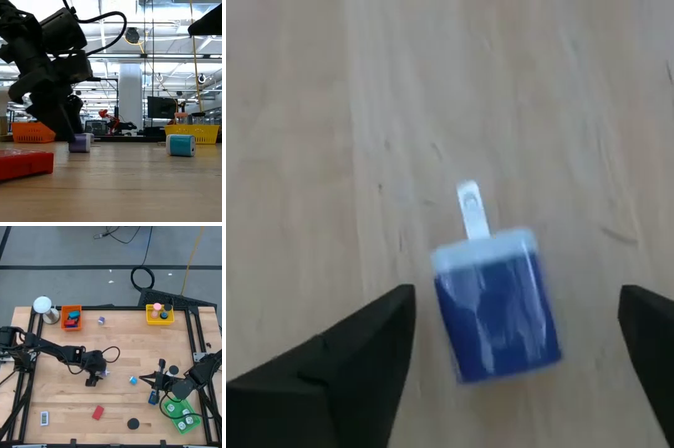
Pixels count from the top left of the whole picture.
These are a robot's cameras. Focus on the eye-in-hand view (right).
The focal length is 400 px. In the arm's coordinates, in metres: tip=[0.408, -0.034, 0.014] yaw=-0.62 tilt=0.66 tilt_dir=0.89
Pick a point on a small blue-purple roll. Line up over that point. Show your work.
Small blue-purple roll: pixel (496, 305)
Where the gripper would land: (516, 298)
Offset right in the picture ≈ -0.006 m
Offset up in the picture ≈ -0.003 m
Picture right, in the arm's axes = (cos(yaw), sin(yaw)) = (cos(-0.62), sin(-0.62)) = (0.814, -0.581)
Picture up, in the arm's axes = (-sin(yaw), cos(yaw)) = (0.581, 0.814)
Move = offset right × picture right + offset up × picture up = -0.006 × (0.814, -0.581) + (-0.003) × (0.581, 0.814) = (-0.007, 0.001) m
Target = tip + move = (0.408, -0.034) + (-0.007, 0.001) = (0.401, -0.033) m
Length of the move = √((-0.007)² + 0.001²) = 0.007 m
Already lined up (within 0.02 m)? 0.007 < 0.02, so yes
